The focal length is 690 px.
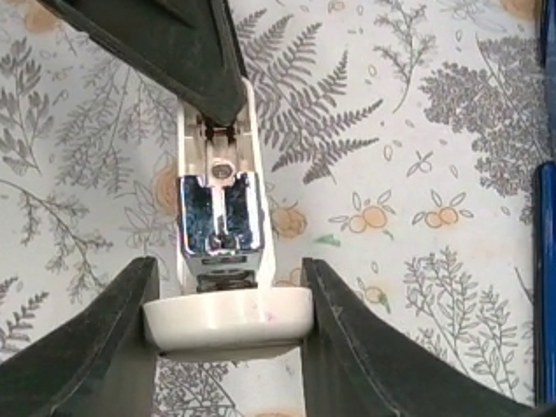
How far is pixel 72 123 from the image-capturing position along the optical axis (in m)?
0.396

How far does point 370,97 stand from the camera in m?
0.394

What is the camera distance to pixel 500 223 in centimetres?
34.8

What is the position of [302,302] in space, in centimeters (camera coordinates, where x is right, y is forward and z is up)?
(0.4, 11.8, -1.6)

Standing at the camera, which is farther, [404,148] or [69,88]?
[69,88]

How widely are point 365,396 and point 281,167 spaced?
0.979ft

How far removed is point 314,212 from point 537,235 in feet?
0.354

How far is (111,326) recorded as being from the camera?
10.1cm

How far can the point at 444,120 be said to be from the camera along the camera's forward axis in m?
0.383

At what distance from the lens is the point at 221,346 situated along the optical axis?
11.5 cm

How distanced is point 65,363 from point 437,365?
0.048 m

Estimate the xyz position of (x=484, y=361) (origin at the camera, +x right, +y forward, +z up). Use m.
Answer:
(0.091, 0.312, -0.068)

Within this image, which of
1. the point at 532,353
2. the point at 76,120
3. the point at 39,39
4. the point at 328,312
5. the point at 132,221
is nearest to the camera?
the point at 328,312

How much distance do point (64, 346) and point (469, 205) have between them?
0.290 metres

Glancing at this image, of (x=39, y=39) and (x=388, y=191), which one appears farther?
(x=39, y=39)

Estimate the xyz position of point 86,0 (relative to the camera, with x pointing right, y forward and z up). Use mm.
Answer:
(-68, 240, 74)

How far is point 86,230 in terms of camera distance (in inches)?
14.07

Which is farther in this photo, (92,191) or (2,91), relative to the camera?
(2,91)

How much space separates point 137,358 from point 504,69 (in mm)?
345

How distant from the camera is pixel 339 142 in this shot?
14.91 inches

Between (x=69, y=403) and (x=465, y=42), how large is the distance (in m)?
0.384

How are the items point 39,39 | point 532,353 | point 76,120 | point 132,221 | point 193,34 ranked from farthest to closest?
point 39,39
point 76,120
point 132,221
point 532,353
point 193,34

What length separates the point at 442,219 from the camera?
0.351 meters
